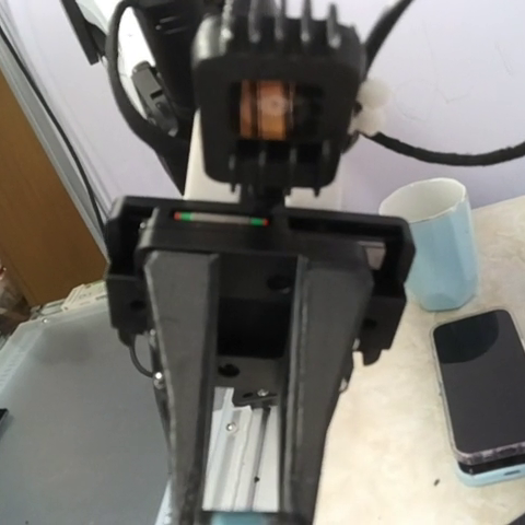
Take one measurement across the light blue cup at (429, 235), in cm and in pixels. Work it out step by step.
Physical size: about 12.7 cm
Endpoints: (419, 181), (445, 310)
Apparent size = sqrt((445 - 419)^2 + (310 - 181)^2) = 132 px
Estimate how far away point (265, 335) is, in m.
0.190
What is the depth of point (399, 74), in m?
0.639
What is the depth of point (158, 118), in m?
0.291
